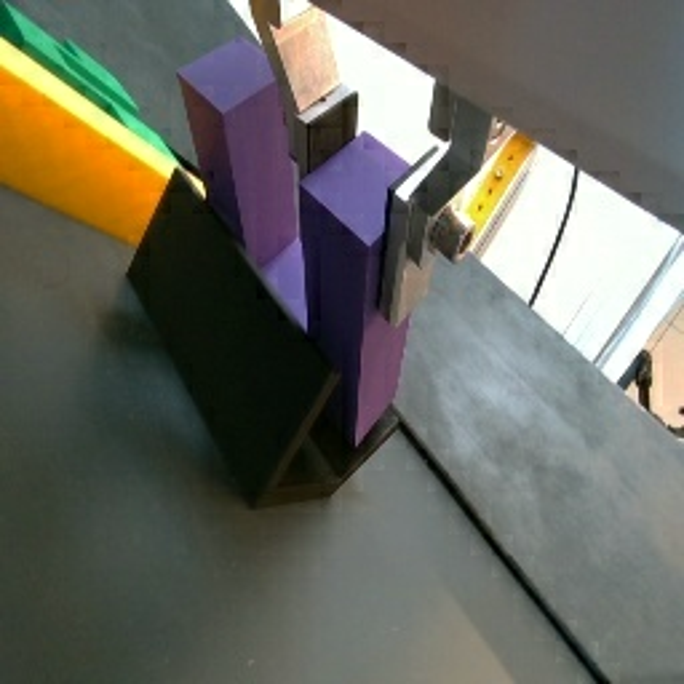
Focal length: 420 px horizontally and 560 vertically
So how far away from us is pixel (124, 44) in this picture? 17.0 in.
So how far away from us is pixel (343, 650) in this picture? 5.3 in.
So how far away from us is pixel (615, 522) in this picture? 13.2 in.
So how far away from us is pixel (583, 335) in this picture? 19.0 in.
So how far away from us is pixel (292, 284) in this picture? 7.7 in.
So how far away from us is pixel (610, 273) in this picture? 19.0 in.
